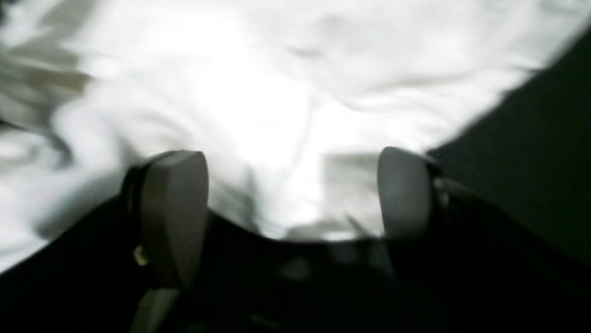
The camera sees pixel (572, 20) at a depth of 169 mm.
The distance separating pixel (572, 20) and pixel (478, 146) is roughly 82 mm.
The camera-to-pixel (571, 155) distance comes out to 165 mm.
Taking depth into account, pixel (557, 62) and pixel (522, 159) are 56 mm apart.
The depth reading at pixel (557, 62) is 174 mm.
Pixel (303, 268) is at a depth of 156 mm.
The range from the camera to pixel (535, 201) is 162 mm.
